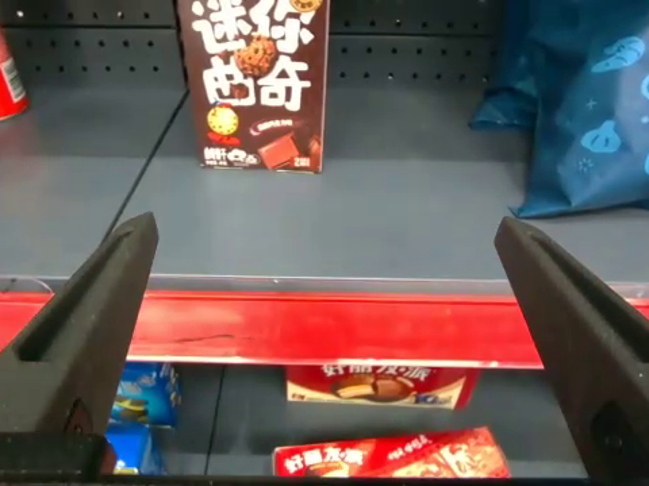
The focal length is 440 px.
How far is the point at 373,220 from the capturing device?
0.29 metres

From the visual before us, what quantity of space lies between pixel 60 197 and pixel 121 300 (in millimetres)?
247

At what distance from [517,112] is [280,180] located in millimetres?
246

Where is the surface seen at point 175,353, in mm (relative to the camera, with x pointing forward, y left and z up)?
(236, 81, -60)

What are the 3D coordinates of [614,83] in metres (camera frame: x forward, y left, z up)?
(0.263, -0.167, 0.093)

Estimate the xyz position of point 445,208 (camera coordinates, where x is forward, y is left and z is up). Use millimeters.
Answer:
(303, -81, 23)

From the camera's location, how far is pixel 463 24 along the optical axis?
45.1 centimetres

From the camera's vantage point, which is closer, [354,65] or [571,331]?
[571,331]

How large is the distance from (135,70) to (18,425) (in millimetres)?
464

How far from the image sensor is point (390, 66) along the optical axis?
46.5cm

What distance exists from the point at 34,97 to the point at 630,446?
52.1 centimetres

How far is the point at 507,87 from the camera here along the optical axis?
425 mm

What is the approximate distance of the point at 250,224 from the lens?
0.28 m

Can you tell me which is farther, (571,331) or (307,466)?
(307,466)

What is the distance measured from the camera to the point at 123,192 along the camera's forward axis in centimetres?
30.3

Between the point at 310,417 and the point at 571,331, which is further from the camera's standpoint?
the point at 310,417

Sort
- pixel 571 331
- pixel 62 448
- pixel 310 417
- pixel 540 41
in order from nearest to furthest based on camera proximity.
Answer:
pixel 62 448 → pixel 571 331 → pixel 540 41 → pixel 310 417

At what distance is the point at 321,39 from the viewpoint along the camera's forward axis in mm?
280

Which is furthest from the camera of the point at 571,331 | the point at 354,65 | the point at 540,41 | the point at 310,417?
the point at 310,417

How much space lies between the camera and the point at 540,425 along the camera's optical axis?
62.9 cm

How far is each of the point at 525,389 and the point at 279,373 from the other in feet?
1.20

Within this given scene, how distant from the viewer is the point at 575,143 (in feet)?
0.91

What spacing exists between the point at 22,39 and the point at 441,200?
0.44 m
